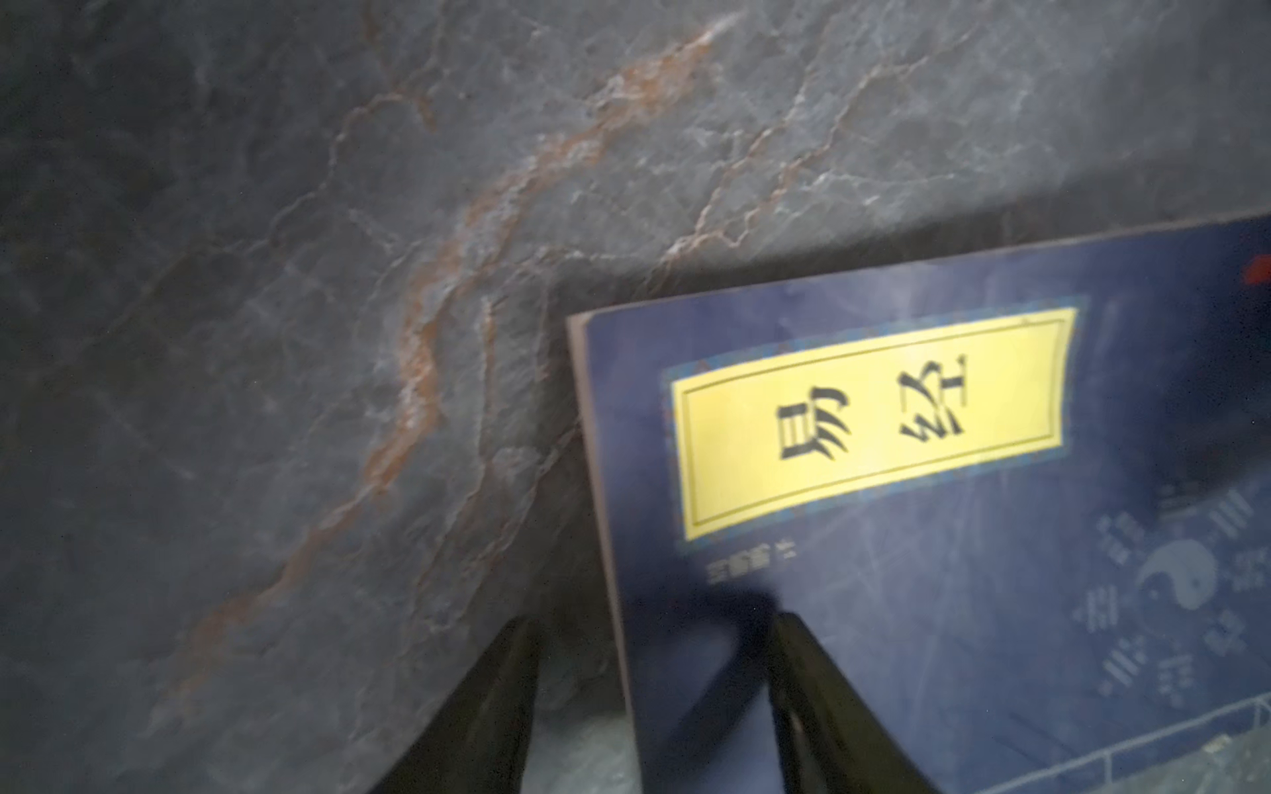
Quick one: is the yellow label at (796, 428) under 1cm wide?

Nope.

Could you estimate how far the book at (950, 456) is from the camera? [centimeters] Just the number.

9.8

